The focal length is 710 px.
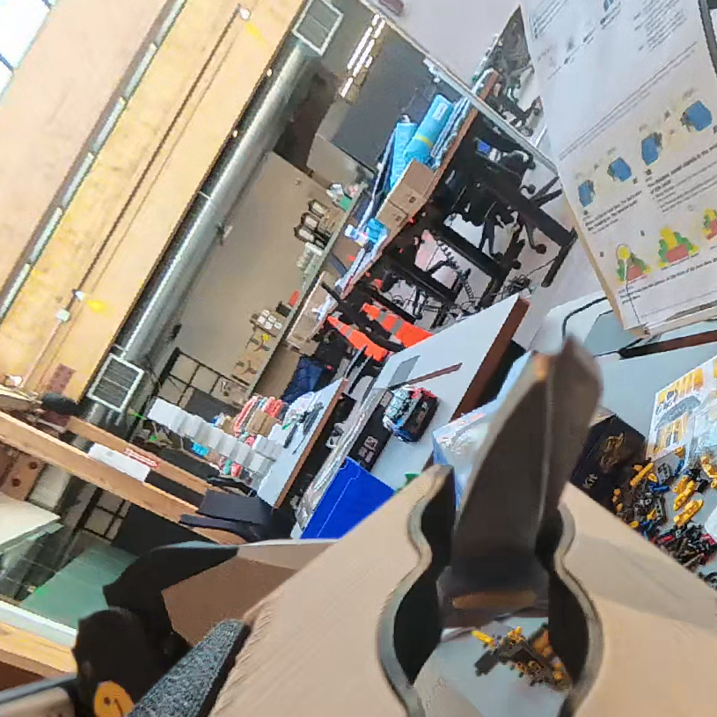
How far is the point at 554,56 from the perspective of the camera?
943mm

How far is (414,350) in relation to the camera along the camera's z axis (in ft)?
7.66

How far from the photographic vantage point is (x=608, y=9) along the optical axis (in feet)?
2.74

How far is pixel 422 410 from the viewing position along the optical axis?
5.475ft

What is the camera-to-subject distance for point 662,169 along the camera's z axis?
31.90 inches
